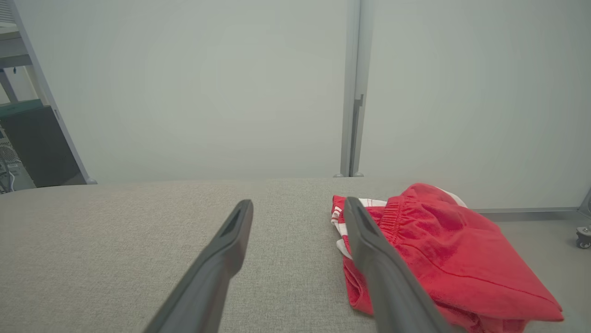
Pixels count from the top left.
> Which is the more faraway one, pixel column 407, row 138 or the garment at pixel column 434, row 249?
pixel column 407, row 138
> If I'm looking through this camera, how far away is pixel column 60, row 245?
324 mm
> Distance of pixel column 230, row 192 from camera < 180 mm? Reply YES or NO.
NO
> Which has the larger distance to the camera, pixel column 43, row 133 or pixel column 391, row 69?
pixel column 43, row 133
> How far is pixel column 184, row 52 from where the picture was taken?
645 mm
> Distance from camera to pixel column 400, row 95: does it exceed 1000 mm? Reply YES or NO.
NO
> The garment at pixel column 434, row 249 is how far from pixel column 230, row 192?
343 mm
